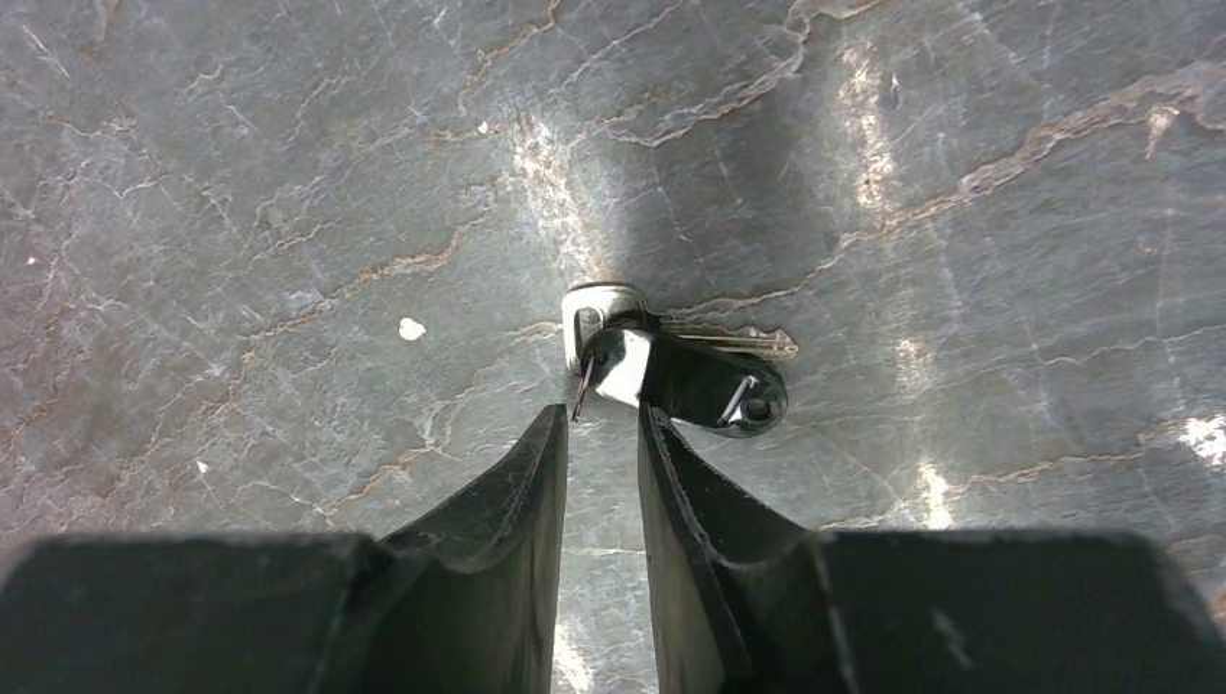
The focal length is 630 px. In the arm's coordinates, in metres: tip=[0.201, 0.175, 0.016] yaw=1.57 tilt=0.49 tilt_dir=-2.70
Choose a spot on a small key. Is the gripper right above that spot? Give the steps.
Small key: pixel (597, 304)
Spot straight below the gripper: (608, 406)
Gap right in the picture ≈ -0.002 m
Gap up in the picture ≈ 0.028 m
Picture right, in the arm's axes = (cos(yaw), sin(yaw)) = (cos(1.57), sin(1.57)) = (0.001, 1.000)
Picture up, in the arm's axes = (-sin(yaw), cos(yaw)) = (-1.000, 0.001)
Move = gap right · picture right + gap up · picture up = -0.002 · (0.001, 1.000) + 0.028 · (-1.000, 0.001) = (-0.028, -0.002) m
Goal = tip + move = (0.201, 0.175) + (-0.028, -0.002) = (0.173, 0.173) m
Distance to move = √((-0.028)² + (-0.002)²) = 0.028 m
Lined up (within 0.02 m)? 0.028 ≥ 0.02, so no
